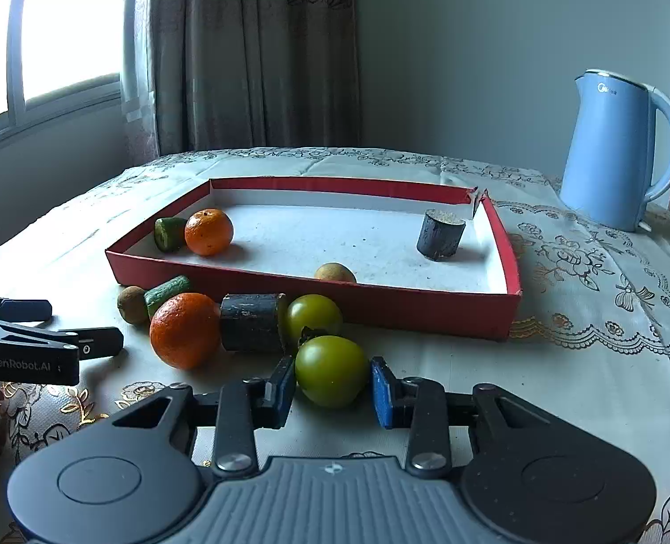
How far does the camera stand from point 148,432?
0.06 m

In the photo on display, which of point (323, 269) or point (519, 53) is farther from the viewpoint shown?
point (519, 53)

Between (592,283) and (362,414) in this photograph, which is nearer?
(362,414)

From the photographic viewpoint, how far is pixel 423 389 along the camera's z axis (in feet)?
0.29

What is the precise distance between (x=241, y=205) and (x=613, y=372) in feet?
1.30

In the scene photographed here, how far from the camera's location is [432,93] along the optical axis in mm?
1050

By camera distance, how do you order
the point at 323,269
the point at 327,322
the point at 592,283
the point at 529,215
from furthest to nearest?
the point at 529,215 → the point at 592,283 → the point at 323,269 → the point at 327,322

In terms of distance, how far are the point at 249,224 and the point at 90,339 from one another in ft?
0.68

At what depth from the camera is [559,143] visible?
33.30 inches

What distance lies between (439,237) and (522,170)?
1.508 ft

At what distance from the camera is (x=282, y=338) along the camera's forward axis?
16.8cm

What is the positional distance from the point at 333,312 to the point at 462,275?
0.411ft

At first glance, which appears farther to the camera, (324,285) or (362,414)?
(324,285)

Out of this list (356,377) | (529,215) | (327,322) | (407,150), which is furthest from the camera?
(407,150)

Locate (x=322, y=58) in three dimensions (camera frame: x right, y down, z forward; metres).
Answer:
(-0.045, -0.810, 1.071)

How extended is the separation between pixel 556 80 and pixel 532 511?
1187 millimetres

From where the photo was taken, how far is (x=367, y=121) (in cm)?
126.7

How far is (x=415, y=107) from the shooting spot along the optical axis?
111.5 cm

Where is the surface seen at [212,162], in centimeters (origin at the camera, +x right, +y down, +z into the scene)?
(-23.7, -21.4, 58.9)

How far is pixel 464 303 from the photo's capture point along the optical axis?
6.86 inches

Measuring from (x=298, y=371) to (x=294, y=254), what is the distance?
0.14 m

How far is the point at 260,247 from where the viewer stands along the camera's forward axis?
28.8 centimetres

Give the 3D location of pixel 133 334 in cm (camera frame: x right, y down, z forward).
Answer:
(-13.6, 4.1, 19.3)
